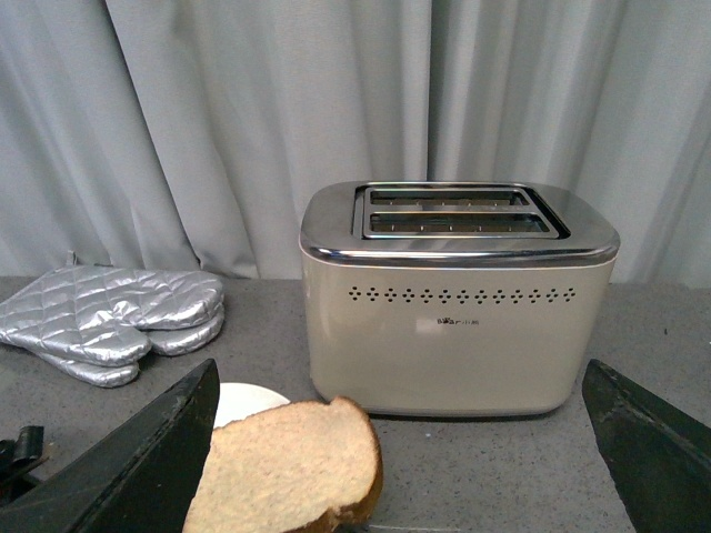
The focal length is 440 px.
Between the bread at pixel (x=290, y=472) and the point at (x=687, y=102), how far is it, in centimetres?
I'd say 54.9 centimetres.
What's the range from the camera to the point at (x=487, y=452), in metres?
0.383 metres from the camera.
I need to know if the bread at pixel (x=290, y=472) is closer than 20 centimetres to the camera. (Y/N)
N.
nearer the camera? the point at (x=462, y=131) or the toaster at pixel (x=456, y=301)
The toaster at pixel (x=456, y=301), it seems.
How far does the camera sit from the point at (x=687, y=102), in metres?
Somewhere near 0.480 metres.
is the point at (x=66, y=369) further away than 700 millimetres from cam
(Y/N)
N.
